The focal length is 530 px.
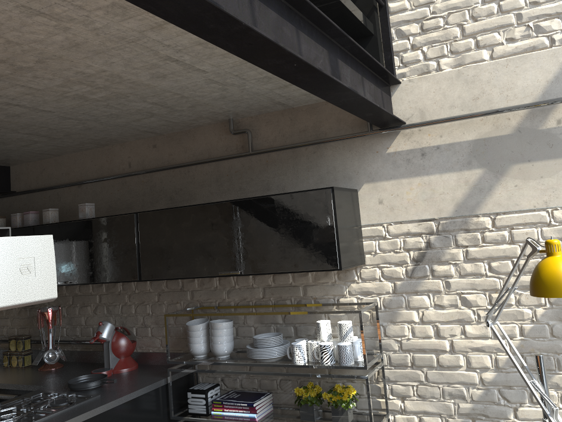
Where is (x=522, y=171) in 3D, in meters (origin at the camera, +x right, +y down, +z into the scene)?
(1.21, -0.20, 2.61)

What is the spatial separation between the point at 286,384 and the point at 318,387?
0.94 feet

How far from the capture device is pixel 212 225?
299 centimetres

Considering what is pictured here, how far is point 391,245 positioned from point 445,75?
96 cm

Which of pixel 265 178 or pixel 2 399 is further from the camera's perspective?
pixel 2 399

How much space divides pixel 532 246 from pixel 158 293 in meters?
2.45

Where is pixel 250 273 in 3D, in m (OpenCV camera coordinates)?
(-0.17, 0.34, 2.88)

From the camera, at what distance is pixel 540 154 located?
2.58 metres

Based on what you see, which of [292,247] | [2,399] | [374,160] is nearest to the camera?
[292,247]

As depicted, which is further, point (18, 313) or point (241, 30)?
point (18, 313)

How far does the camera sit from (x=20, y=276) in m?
0.90

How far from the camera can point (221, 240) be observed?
2.97 m

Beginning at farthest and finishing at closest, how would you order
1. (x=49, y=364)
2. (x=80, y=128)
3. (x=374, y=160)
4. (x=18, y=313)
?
(x=18, y=313)
(x=49, y=364)
(x=80, y=128)
(x=374, y=160)

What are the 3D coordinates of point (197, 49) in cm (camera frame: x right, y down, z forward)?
(-34, -65, 209)

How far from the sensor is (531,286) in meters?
1.96

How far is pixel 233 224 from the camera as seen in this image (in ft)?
9.61

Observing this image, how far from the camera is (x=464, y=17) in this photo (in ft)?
8.97

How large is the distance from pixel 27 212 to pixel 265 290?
185cm

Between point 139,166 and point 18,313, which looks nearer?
point 139,166

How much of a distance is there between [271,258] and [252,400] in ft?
2.81

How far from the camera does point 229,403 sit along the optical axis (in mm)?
3080

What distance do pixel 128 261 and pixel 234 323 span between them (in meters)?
0.76

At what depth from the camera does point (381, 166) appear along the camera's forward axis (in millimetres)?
2940
